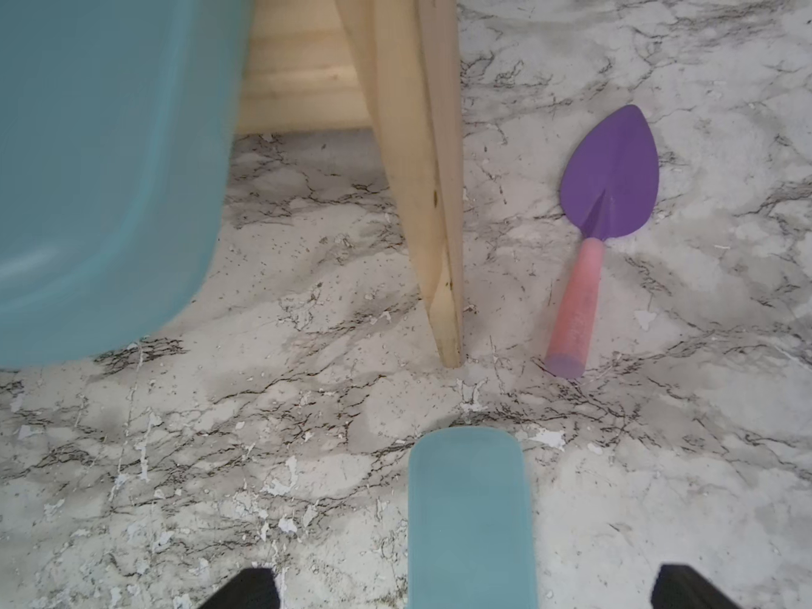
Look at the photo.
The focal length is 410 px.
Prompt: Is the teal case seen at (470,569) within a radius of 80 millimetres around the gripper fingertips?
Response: No.

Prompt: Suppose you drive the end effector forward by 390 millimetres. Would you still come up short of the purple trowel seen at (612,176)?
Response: No.

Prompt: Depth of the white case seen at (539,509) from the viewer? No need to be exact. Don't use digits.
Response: Not in this picture.

